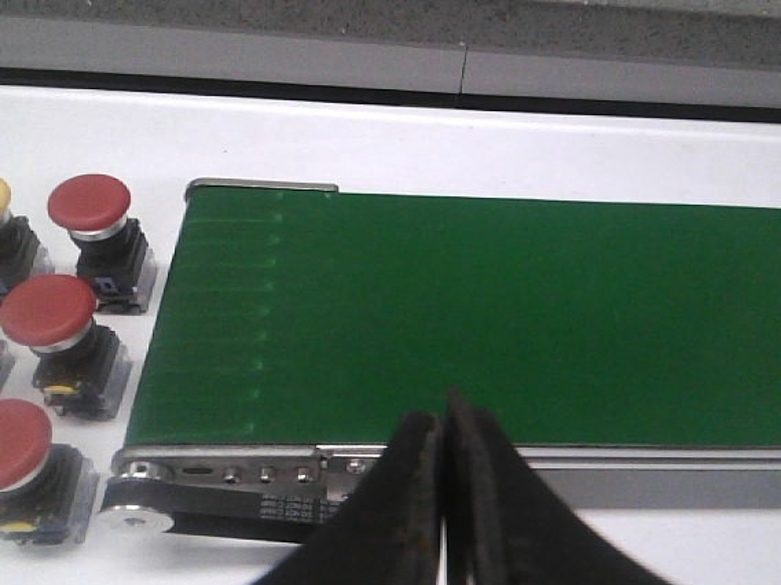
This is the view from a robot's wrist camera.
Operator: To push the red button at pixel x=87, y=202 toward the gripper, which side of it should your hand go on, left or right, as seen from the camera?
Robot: Left.
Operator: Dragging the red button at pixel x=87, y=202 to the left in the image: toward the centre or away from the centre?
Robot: Away from the centre.
